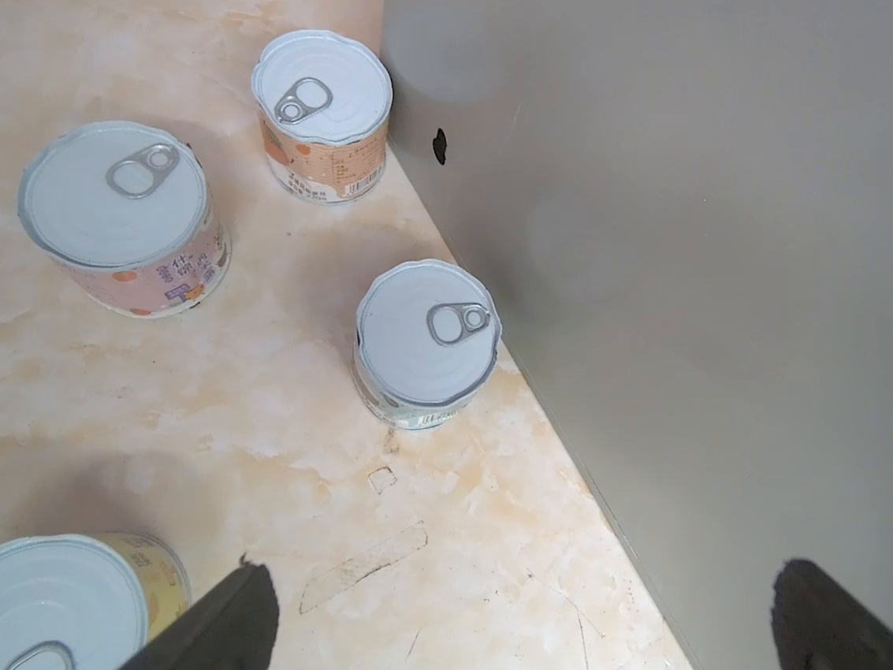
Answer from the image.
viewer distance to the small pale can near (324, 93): 299 mm
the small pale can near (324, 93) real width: 66 mm
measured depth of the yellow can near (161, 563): 233 mm
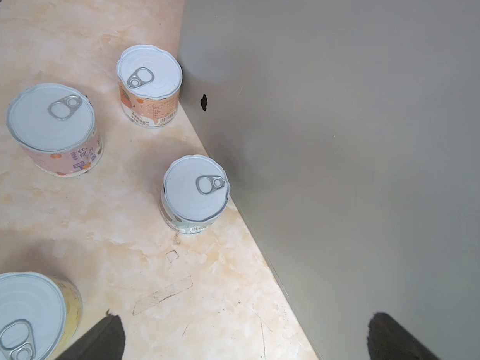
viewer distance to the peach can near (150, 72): 313 mm
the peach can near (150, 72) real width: 69 mm
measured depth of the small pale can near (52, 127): 257 mm
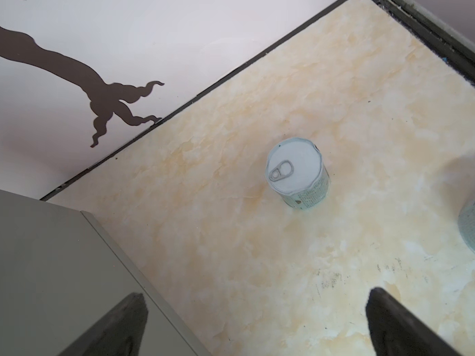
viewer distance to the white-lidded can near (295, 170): 282 mm
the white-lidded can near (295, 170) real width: 69 mm
